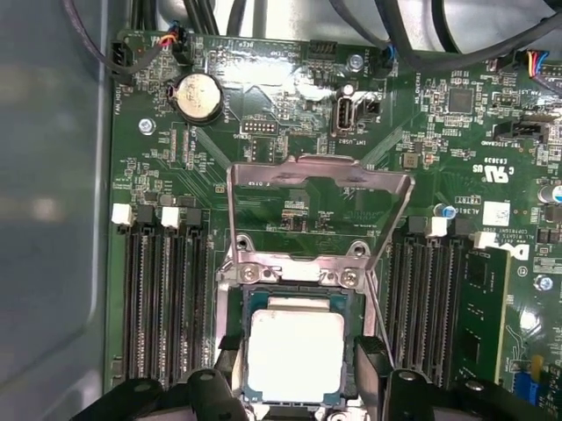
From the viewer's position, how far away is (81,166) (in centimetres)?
14.2

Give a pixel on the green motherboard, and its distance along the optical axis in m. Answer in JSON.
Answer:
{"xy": [281, 89], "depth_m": 0.162}

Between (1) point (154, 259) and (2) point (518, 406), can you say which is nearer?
(2) point (518, 406)

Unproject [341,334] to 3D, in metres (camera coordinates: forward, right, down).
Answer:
(0.160, 0.028, 0.056)

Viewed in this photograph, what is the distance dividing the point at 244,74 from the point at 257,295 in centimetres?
10.3

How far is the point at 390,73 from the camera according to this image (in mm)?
164

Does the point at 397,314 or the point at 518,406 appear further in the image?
the point at 397,314

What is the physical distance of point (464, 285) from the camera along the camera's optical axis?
0.16 meters

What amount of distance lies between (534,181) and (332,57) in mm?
116

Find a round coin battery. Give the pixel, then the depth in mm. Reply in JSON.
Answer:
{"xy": [198, 96], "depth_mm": 155}

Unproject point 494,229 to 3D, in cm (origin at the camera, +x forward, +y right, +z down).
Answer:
(16.9, 10.5, 0.7)

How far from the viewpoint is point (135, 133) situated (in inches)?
6.34

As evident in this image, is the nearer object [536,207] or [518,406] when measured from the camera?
[518,406]

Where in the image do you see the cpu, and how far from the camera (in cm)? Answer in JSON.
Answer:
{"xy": [297, 346], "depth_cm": 16.1}

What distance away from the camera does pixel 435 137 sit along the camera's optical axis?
16.6 centimetres

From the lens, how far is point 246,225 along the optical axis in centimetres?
16.5

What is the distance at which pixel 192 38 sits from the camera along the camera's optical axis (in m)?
0.16

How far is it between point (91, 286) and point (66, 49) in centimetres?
9.8

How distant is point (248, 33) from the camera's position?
0.17m

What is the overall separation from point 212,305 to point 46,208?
0.265 feet

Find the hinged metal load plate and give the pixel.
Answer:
[320, 173]
